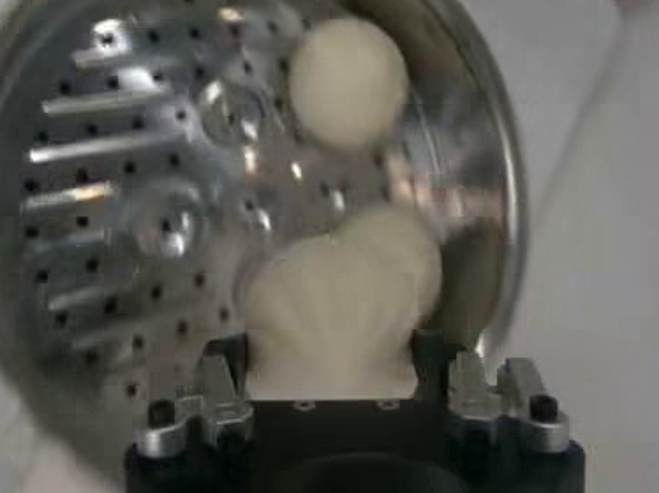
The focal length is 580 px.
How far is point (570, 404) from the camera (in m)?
0.49
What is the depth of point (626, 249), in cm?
54.3
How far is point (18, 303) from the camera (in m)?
0.28
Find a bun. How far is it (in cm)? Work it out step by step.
Location: (349, 78)
Edge pixels: (315, 139), (378, 29)
Apparent span = √((378 − 315)² + (139 − 29)²) = 127 px
Real span ≈ 7.1 cm
Depth = focal length × real span / apparent span = 580 × 7.1 / 127 = 32.4 cm
